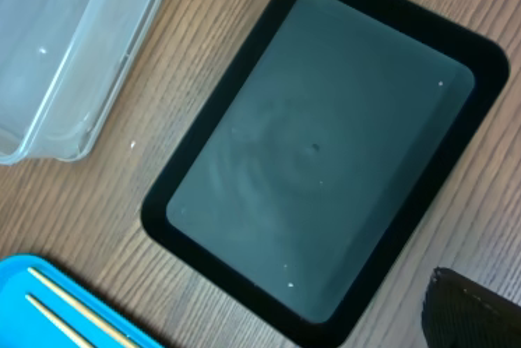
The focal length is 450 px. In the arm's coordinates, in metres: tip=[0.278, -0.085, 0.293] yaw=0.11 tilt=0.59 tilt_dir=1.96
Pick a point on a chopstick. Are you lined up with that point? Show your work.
Chopstick: at (46, 281)
Where the gripper would land: (270, 213)
Error right in the image ≈ -0.205 m
Error up in the image ≈ -0.066 m
Image right, in the arm's axes = (cos(yaw), sin(yaw)) = (cos(0.11), sin(0.11)) = (0.994, 0.110)
Image up, in the arm's axes = (-sin(yaw), cos(yaw)) = (-0.110, 0.994)
Move = error right × image right + error up × image up = -0.205 × (0.994, 0.110) + (-0.066) × (-0.110, 0.994) = (-0.197, -0.088) m
Target = tip + move = (0.278, -0.085) + (-0.197, -0.088) = (0.081, -0.173) m
Length of the move = √((-0.197)² + (-0.088)²) = 0.216 m
Lined up (within 0.02 m)? 0.216 ≥ 0.02, so no
